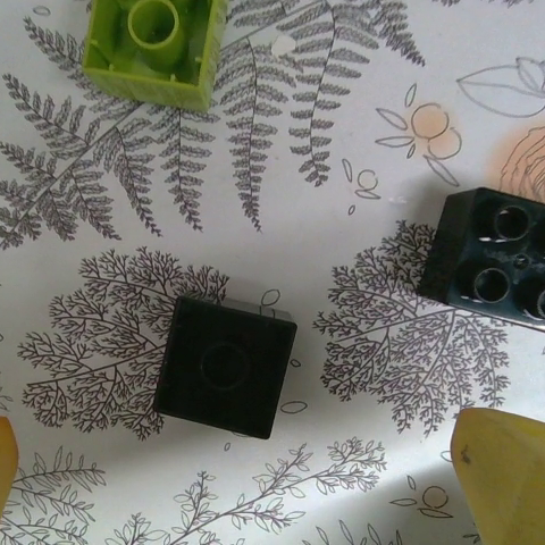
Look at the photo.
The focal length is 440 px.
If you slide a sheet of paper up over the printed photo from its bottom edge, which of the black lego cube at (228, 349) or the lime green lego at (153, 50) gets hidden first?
the black lego cube

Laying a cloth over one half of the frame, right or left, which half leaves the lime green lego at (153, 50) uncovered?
right

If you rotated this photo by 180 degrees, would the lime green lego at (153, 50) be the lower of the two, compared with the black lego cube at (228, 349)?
yes

